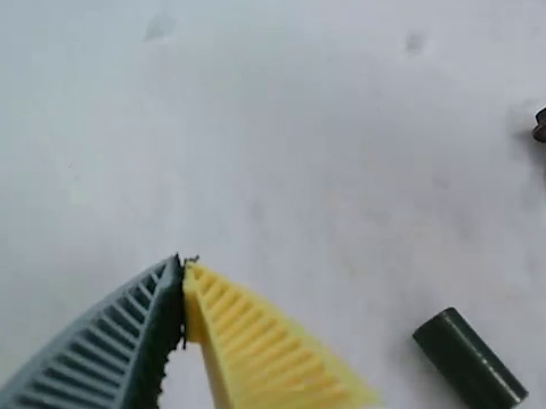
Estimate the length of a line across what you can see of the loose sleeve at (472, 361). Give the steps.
Actual span ≈ 1.7 cm
Edges: (449, 382), (489, 348)
Span in pixels = √((489 - 449)² + (382 - 348)²) = 52 px
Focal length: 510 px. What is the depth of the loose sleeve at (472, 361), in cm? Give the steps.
Distance = focal length · actual span / span in pixels = 510 · 1.7 / 52 = 16.7 cm
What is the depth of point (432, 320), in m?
0.18
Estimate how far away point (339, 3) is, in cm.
28.8
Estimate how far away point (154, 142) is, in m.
0.24
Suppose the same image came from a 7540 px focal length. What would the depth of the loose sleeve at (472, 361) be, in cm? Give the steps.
Distance = focal length · actual span / span in pixels = 7540 · 1.7 / 52 = 246.5 cm
